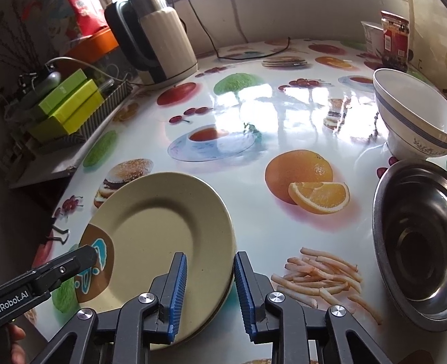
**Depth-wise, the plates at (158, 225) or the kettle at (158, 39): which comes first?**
Closer: the plates

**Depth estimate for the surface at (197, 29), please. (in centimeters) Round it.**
The depth is 51 cm.

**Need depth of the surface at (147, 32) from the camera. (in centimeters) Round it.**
I'd estimate 32 cm.

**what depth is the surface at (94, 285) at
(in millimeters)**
Looks like 131 mm.

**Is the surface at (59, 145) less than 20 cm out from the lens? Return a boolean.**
False

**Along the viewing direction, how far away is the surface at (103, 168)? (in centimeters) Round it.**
Somewhere near 29 cm.

